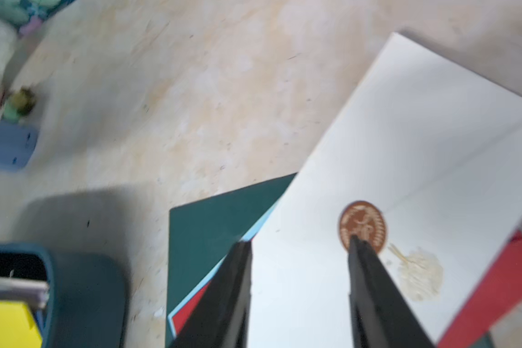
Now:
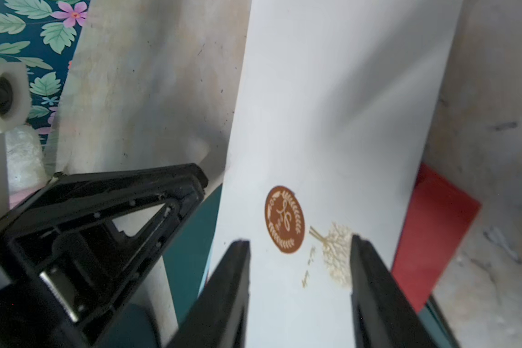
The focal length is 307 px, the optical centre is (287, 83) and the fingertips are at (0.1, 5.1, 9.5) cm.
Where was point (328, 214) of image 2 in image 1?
[414, 240]
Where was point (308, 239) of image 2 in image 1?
[386, 253]
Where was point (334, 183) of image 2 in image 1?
[430, 218]
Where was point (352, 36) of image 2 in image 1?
[478, 116]
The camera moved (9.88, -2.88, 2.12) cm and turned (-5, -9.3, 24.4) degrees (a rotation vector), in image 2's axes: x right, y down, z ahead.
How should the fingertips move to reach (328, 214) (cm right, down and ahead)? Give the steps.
In image 1: (414, 240)
Lens distortion: small
Without the rotation = (414, 240) rotated by (5, 9.3, -24.4) degrees = (524, 142)
Disparity in x = 524 - 328 = 196 px
Pixels from centre = 524 - 287 = 237 px
Depth = (focal length * move right - pixels from centre * move ahead) / disparity = (307 * 9.88 - 237 * 2.12) / 196 = (3033.16 - 502.44) / 196 = 2530.72 / 196 = 12.9 cm
Right of the camera ~ 1.7 cm
Down from the camera ~ 5.2 cm
From the fingertips = (right, down, depth) - fingertips = (1.7, 5.2, 12.9) - (0.1, 5.1, 9.5) = (1.6, 0.1, 3.4) cm
If I closed now, would that point be between the fingertips? no
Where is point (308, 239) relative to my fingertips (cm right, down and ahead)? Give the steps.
In image 1: (386, 253)
Lens distortion: small
Without the rotation = (386, 253) rotated by (5, 9.3, -24.4) degrees = (499, 165)
Disparity in x = 499 - 308 = 191 px
Pixels from centre = 499 - 287 = 212 px
Depth = (focal length * move right - pixels from centre * move ahead) / disparity = (307 * 9.88 - 212 * 2.12) / 191 = (3033.16 - 449.44) / 191 = 2583.72 / 191 = 13.5 cm
Right of the camera ~ 0.9 cm
Down from the camera ~ 6.4 cm
From the fingertips = (right, down, depth) - fingertips = (0.9, 6.4, 13.5) - (0.1, 5.1, 9.5) = (0.8, 1.3, 4.0) cm
If I closed now, would that point be between the fingertips? no
